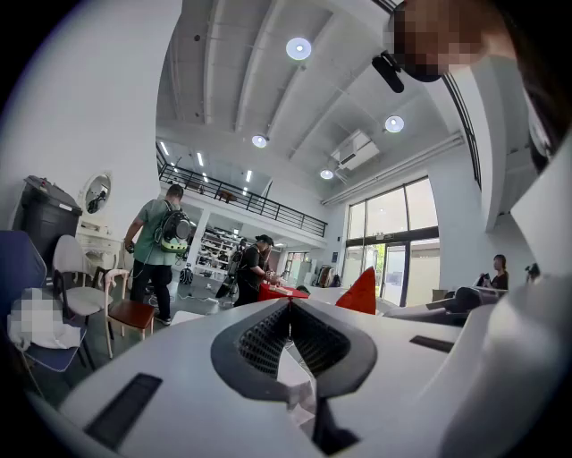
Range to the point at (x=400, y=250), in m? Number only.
3.46

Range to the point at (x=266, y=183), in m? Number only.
7.58

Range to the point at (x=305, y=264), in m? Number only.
6.70

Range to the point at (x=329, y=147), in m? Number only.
5.11

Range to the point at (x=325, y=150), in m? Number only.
5.33

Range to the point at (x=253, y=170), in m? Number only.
6.06

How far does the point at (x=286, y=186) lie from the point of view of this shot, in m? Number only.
6.46

